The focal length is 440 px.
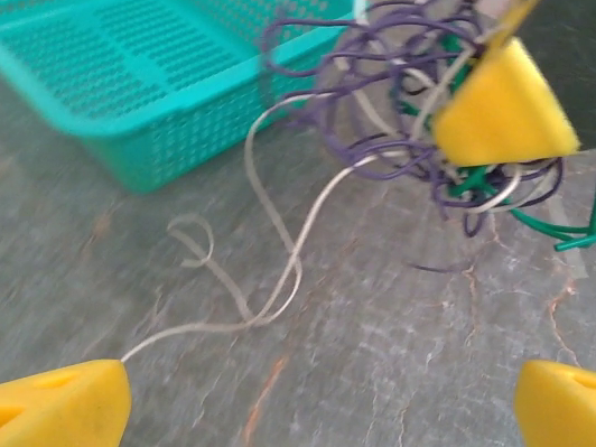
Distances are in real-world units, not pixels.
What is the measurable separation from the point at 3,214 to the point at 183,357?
177 millimetres

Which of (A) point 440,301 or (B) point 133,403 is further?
(A) point 440,301

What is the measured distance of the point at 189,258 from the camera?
0.320 meters

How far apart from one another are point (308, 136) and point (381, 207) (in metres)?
0.100

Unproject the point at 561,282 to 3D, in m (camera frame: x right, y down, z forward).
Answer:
(0.205, 0.046, 0.333)

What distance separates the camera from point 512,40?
109 millimetres

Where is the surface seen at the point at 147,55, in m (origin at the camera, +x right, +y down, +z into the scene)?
(-0.154, -0.172, 0.451)

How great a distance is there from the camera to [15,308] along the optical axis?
28.7cm

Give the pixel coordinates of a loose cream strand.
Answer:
(283, 279)

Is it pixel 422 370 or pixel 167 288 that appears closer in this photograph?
pixel 422 370

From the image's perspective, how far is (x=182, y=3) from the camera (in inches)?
19.90

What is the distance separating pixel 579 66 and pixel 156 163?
26.8cm

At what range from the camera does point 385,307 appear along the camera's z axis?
309 mm

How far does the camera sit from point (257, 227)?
340 mm

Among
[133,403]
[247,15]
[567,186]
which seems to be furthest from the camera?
[247,15]

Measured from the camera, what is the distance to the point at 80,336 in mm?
280

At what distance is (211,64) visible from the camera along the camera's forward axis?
0.452m

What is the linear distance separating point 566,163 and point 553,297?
162 millimetres
